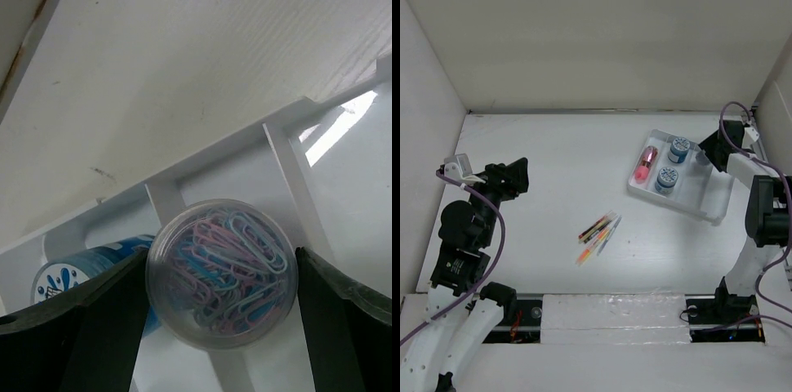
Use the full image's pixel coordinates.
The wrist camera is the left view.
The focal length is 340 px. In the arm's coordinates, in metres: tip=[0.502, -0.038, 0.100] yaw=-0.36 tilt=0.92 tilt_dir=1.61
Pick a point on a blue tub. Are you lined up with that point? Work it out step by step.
Blue tub: at (69, 273)
Where the gripper would land if it went straight down: (223, 255)
Offset right in the image ≈ -0.086 m
Offset up in the image ≈ -0.014 m
Image right, in the arm's axes = (cos(yaw), sin(yaw)) = (cos(-0.36), sin(-0.36)) = (0.936, -0.352)
Image up, in the arm's axes = (-sin(yaw), cos(yaw)) = (0.352, 0.936)
Move = offset right × image right + offset up × image up = -0.086 × (0.936, -0.352) + (-0.014) × (0.352, 0.936) = (-0.085, 0.017) m
Goal = tip + move = (0.502, -0.038) + (-0.085, 0.017) = (0.417, -0.021) m
Distance to move = √((-0.085)² + 0.017²) = 0.087 m
Lined up (within 0.02 m)? 0.087 ≥ 0.02, so no
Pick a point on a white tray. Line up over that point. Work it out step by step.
White tray: at (390, 208)
Where the gripper would land if it went straight down: (223, 255)
Offset right in the image ≈ 0.063 m
Offset up in the image ≈ 0.017 m
Image right, in the arm's axes = (cos(yaw), sin(yaw)) = (cos(-0.36), sin(-0.36)) = (0.936, -0.352)
Image up, in the arm's axes = (-sin(yaw), cos(yaw)) = (0.352, 0.936)
Move = offset right × image right + offset up × image up = 0.063 × (0.936, -0.352) + 0.017 × (0.352, 0.936) = (0.065, -0.006) m
Goal = tip + move = (0.502, -0.038) + (0.065, -0.006) = (0.567, -0.044) m
Distance to move = √(0.065² + (-0.006)²) = 0.065 m
Lined up before moving (within 0.02 m)? 0.065 ≥ 0.02, so no
